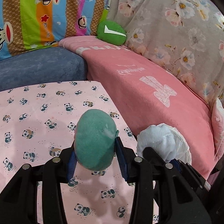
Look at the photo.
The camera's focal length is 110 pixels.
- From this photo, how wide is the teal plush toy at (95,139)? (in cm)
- Roughly 4.1 cm.
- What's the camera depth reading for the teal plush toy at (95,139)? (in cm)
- Roughly 9.5 cm.
